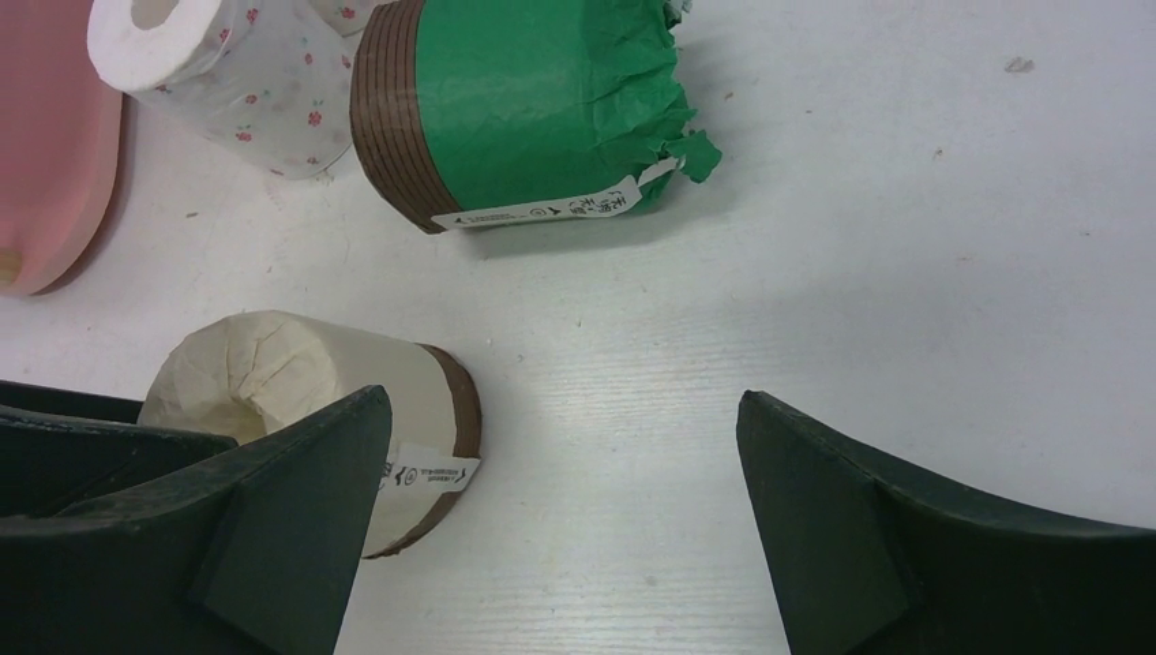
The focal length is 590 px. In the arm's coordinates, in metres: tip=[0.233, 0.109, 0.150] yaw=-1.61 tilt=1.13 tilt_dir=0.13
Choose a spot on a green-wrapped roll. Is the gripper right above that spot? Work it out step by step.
Green-wrapped roll: at (524, 112)
Going straight down, the gripper lands at: (674, 430)
Offset right in the picture ≈ -0.040 m
Offset up in the picture ≈ 0.126 m
Picture right, in the arm's axes = (cos(yaw), sin(yaw)) = (cos(-1.61), sin(-1.61)) = (-0.039, -0.999)
Picture up, in the arm's axes = (-sin(yaw), cos(yaw)) = (0.999, -0.039)
Move = offset right × picture right + offset up × picture up = -0.040 × (-0.039, -0.999) + 0.126 × (0.999, -0.039) = (0.127, 0.035) m
New position = tip + move = (0.233, 0.109) + (0.127, 0.035) = (0.360, 0.144) m
Length of the move = √(0.127² + 0.035²) = 0.132 m
Lined up (within 0.02 m)? 0.132 ≥ 0.02, so no
